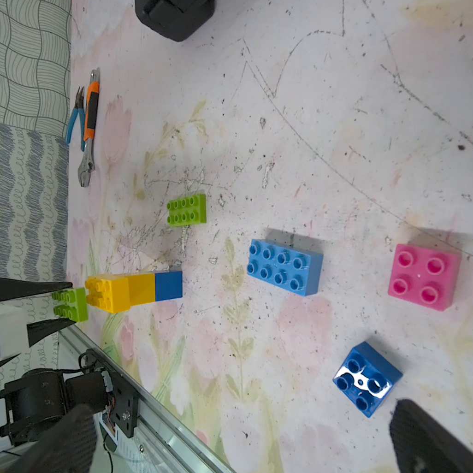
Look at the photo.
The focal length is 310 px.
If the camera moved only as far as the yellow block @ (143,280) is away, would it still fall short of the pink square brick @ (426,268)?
no
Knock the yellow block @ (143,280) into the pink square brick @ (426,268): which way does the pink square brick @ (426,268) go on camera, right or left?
right
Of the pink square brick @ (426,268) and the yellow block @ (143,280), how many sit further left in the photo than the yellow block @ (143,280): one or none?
none
